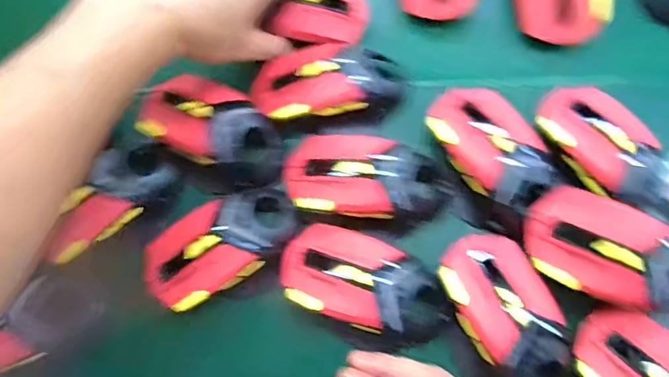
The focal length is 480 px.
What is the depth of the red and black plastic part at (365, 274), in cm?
33.3
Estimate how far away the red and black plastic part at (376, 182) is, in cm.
35.4
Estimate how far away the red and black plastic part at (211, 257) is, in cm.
34.3
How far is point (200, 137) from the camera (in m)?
0.351
